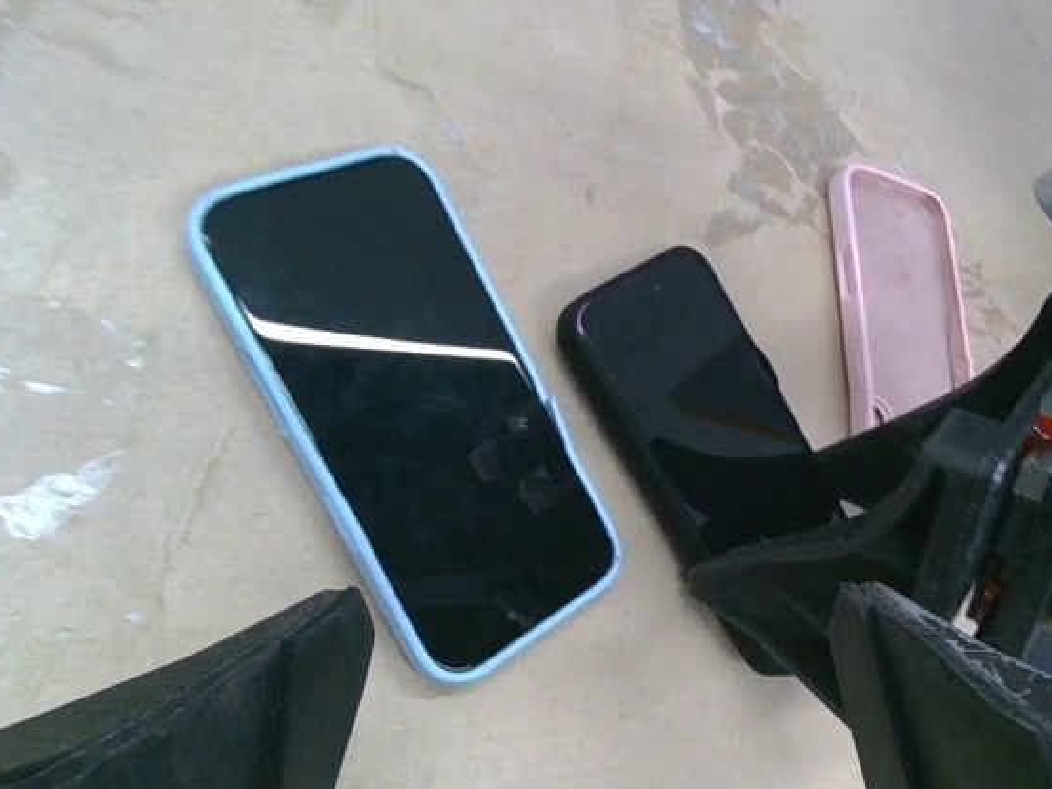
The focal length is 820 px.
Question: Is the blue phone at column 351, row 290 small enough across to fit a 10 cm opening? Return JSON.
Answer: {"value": true}

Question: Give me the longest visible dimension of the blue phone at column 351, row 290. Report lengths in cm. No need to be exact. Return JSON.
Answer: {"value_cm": 15}

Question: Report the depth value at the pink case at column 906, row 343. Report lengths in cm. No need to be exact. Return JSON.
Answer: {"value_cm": 37}

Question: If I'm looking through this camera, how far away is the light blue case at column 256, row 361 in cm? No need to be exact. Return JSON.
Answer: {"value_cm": 21}

